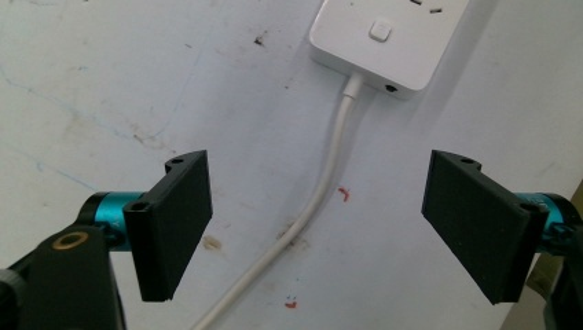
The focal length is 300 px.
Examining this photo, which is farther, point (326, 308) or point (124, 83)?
point (124, 83)

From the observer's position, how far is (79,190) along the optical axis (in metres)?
0.25

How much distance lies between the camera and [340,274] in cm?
22.6

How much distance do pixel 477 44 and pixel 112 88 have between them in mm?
289

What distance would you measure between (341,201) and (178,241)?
159 millimetres

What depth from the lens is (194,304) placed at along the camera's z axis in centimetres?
23.8

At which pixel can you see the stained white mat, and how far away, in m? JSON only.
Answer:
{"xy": [103, 83], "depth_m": 0.249}

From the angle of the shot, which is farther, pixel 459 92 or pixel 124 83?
pixel 124 83

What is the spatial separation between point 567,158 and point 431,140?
0.308 ft

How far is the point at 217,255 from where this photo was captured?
236mm

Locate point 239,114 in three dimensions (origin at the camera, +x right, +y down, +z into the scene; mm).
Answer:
(-40, -39, 235)

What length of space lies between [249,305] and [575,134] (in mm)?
270

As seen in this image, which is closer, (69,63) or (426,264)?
(426,264)

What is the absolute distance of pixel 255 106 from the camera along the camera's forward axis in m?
0.23

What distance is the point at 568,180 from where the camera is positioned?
209 millimetres

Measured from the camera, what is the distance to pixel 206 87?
0.783 ft

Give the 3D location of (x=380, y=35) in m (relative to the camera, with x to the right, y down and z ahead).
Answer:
(0.059, -0.085, 0.194)

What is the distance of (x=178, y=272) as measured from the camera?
0.274 feet
